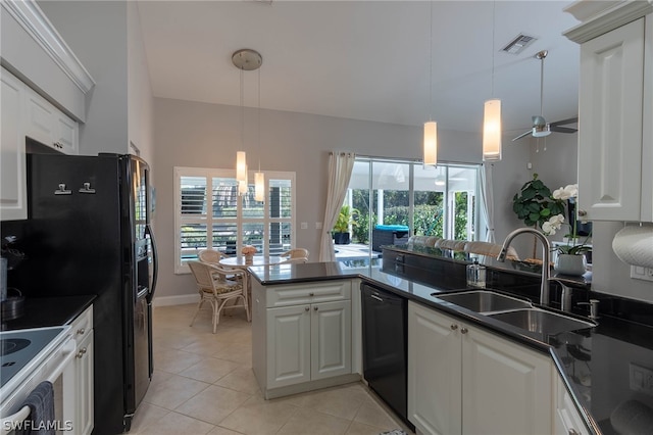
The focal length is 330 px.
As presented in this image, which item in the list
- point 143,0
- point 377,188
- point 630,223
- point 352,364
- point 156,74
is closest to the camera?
point 630,223

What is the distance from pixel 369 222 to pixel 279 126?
237cm

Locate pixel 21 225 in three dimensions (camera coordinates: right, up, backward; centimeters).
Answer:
(-184, -5, -199)

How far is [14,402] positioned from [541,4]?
16.4 feet

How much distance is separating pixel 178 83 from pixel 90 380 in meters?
3.93

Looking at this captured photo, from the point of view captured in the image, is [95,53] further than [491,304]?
Yes

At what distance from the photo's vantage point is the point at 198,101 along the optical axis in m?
4.99

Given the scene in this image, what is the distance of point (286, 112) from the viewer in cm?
545

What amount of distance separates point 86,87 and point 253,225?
9.81 ft

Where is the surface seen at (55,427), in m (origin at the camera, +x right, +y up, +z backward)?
(-1.12, -0.86, -1.35)

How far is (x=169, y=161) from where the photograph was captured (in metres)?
4.89

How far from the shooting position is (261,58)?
13.8 ft

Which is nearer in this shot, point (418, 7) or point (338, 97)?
point (418, 7)

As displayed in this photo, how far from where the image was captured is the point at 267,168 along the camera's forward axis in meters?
5.35

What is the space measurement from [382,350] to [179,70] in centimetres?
426

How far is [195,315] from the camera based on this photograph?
4262 millimetres

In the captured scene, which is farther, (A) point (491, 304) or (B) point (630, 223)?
(A) point (491, 304)

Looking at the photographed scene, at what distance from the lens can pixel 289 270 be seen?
9.11 ft

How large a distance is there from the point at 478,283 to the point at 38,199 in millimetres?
2855

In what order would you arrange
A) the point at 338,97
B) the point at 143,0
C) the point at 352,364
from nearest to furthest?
the point at 352,364 < the point at 143,0 < the point at 338,97

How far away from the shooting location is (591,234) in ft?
5.50

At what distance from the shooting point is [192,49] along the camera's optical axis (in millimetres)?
4023

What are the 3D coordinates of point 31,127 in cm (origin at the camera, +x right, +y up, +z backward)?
(-177, 54, -197)
